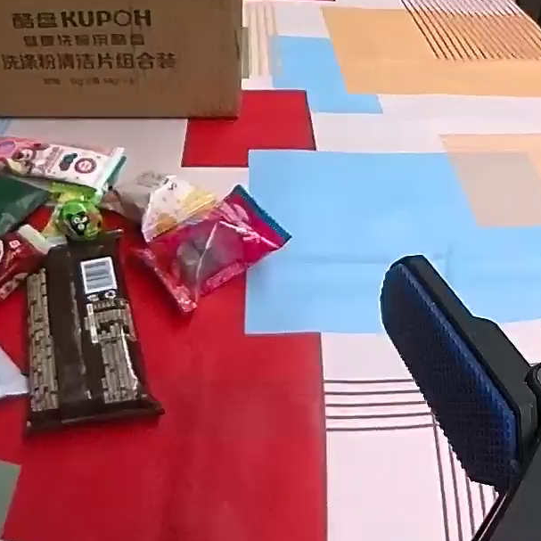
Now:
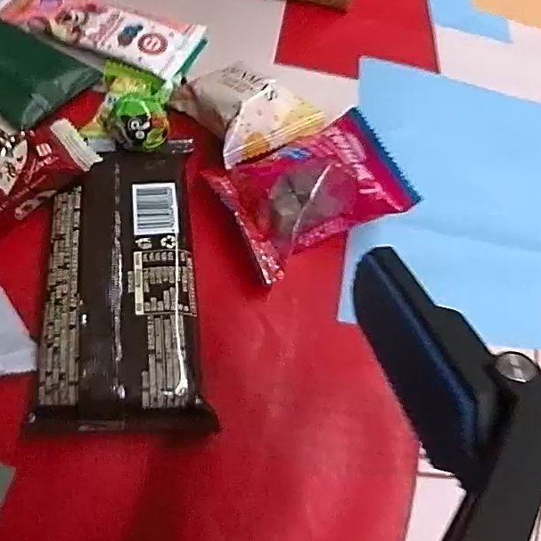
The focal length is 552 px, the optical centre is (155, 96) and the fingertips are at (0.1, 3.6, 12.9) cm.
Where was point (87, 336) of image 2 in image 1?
[61, 362]
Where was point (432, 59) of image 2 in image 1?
[310, 140]
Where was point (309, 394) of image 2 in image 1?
[229, 386]
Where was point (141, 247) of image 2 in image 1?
[91, 301]
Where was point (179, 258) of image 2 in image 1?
[119, 304]
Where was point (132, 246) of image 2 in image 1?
[85, 301]
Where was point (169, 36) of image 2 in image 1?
[97, 159]
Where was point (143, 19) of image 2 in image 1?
[76, 149]
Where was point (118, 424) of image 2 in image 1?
[90, 418]
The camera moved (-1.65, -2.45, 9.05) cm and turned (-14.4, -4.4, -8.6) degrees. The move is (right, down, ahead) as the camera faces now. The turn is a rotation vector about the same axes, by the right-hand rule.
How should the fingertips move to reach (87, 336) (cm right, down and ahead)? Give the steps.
In image 1: (61, 362)
Lens distortion: too large to triangulate
Depth by eye ≈ 17.1 cm
Right of the camera ≈ -2.3 cm
Down from the camera ≈ 8.0 cm
From the fingertips = (right, down, depth) - fingertips = (-2.3, 8.0, 17.1) - (0.1, 3.6, 12.9) = (-2.4, 4.4, 4.2) cm
Would closing now pinch that exact spot? no
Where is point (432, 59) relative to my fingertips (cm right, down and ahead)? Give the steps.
In image 1: (310, 140)
Lens distortion: too large to triangulate
Depth by eye ≈ 29.1 cm
Right of the camera ≈ 16.1 cm
Down from the camera ≈ -2.1 cm
From the fingertips = (right, down, depth) - fingertips = (16.1, -2.1, 29.1) - (0.1, 3.6, 12.9) = (16.0, -5.7, 16.2) cm
Would closing now pinch that exact spot? no
